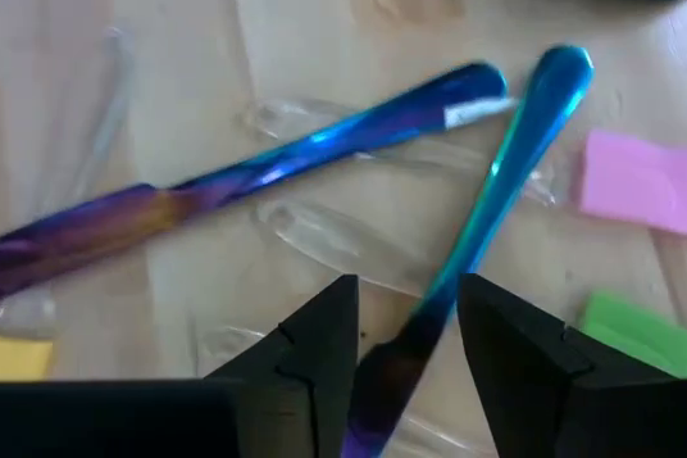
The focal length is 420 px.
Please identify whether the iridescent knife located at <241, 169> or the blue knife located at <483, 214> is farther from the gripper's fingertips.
iridescent knife
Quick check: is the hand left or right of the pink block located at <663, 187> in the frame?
left
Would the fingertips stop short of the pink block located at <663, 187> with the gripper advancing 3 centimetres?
yes
